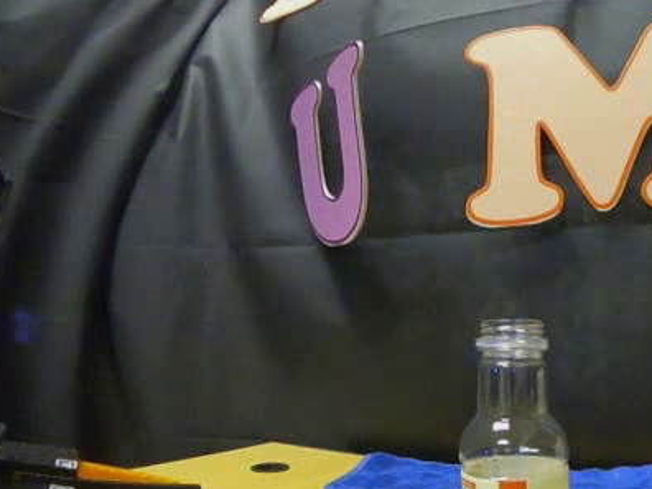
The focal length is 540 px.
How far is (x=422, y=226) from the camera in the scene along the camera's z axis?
2.275 ft

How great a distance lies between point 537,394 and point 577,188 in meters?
0.39

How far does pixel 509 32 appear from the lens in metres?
0.67

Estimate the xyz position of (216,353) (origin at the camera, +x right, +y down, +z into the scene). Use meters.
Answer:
(-0.217, 0.209, 0.970)

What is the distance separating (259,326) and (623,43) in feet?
2.38

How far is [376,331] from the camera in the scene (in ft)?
2.37

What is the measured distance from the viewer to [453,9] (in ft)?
2.50

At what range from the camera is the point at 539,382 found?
0.816 feet

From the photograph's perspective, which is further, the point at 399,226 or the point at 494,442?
the point at 399,226

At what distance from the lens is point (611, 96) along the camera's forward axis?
1.787 feet

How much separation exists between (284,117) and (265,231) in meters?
0.23

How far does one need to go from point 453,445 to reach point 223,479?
1.041 ft

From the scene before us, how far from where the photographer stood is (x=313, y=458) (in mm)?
731

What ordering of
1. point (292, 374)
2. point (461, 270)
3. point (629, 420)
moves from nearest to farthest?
point (629, 420), point (461, 270), point (292, 374)

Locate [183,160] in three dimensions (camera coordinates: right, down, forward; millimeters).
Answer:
(-326, -207, 1108)

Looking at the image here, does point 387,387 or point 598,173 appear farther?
point 387,387

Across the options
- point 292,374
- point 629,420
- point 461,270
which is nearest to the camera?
point 629,420

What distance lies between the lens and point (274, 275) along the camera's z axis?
0.88 metres

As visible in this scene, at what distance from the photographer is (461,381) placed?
0.62m

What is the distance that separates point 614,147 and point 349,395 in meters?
0.52

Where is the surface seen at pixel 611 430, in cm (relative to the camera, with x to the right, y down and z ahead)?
(30.4, 23.3, 48.0)

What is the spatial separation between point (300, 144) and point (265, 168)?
90 millimetres

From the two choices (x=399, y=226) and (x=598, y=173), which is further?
(x=399, y=226)
